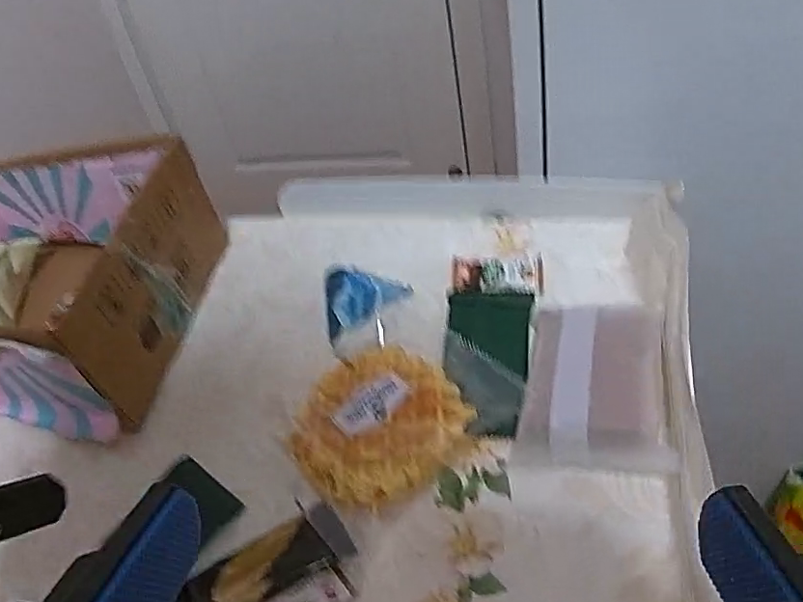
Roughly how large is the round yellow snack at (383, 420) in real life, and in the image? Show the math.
Real size ≈ 8.8 cm
Edge pixels: (316, 489), (438, 366)
Apparent size = √((438 - 316)² + (489 - 366)²) = 173 px
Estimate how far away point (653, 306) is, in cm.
30.9
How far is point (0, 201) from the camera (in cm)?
41.8
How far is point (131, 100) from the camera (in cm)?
126.0
